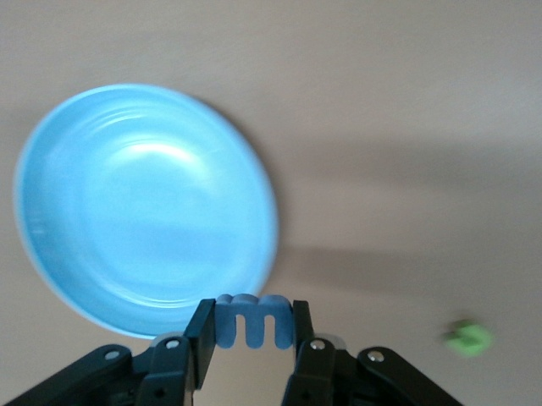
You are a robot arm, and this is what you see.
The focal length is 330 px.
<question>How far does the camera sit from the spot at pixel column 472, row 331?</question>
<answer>26.1 cm</answer>
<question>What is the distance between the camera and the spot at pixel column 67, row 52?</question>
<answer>24.3 cm</answer>
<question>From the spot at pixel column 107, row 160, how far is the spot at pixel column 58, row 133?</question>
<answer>3.7 cm</answer>
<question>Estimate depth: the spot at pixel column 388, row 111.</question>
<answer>23.0 cm</answer>
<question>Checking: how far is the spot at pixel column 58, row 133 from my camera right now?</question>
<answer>24.1 cm</answer>
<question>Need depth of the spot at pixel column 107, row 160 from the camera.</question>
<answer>25.5 cm</answer>
